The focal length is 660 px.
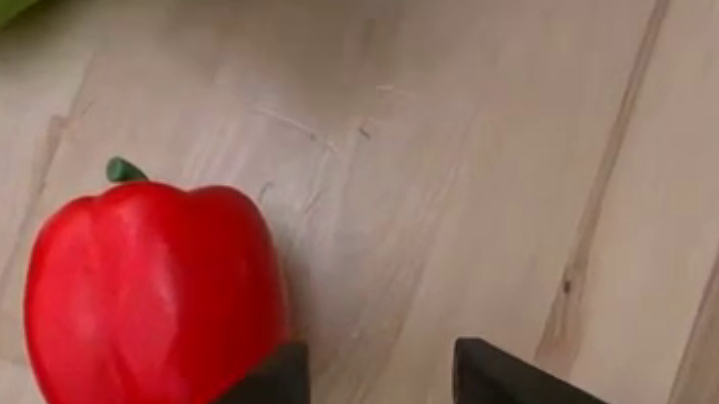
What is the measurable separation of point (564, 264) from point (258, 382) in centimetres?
17.3

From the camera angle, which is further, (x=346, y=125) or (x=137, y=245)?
(x=346, y=125)

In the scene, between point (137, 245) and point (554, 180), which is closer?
point (137, 245)

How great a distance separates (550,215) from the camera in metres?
0.237

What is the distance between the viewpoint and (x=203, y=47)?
245 mm

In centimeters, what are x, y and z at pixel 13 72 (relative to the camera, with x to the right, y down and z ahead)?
(-12.9, -4.8, 24.3)

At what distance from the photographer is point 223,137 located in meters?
0.240

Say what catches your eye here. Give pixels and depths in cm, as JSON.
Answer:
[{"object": "red pepper", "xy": [150, 315], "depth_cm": 16.2}]

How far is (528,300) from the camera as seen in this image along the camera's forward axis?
9.18 inches

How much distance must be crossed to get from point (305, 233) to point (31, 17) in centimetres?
13.1

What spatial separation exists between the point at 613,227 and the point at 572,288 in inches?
1.02

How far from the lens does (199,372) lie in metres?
0.163

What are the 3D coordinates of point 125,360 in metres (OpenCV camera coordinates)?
(-0.059, 0.040, 0.162)

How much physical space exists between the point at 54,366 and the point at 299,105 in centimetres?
12.4

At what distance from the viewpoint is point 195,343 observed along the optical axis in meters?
0.163

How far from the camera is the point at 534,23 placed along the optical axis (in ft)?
0.809

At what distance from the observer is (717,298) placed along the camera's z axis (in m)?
0.234
